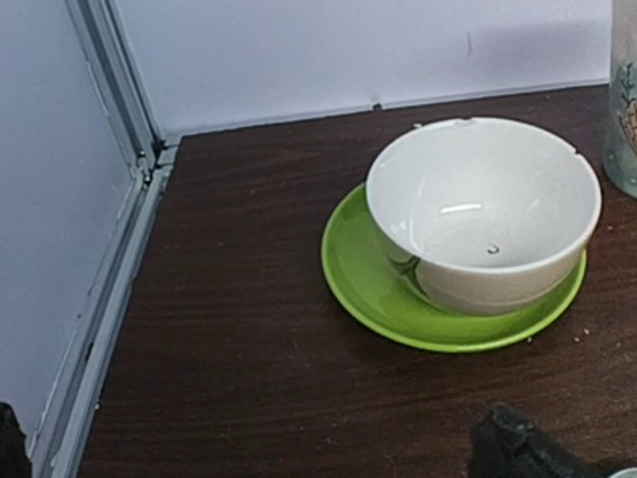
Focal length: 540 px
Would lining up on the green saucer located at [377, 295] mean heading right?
Yes.

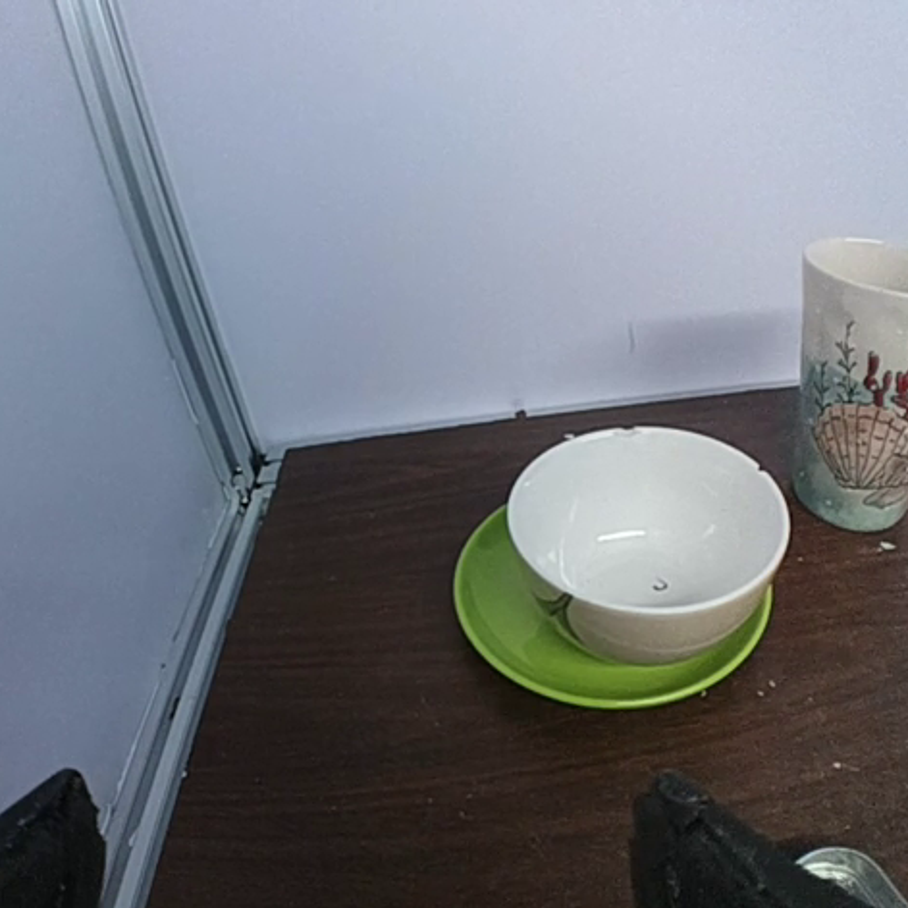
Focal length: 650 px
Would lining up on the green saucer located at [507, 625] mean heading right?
Yes.

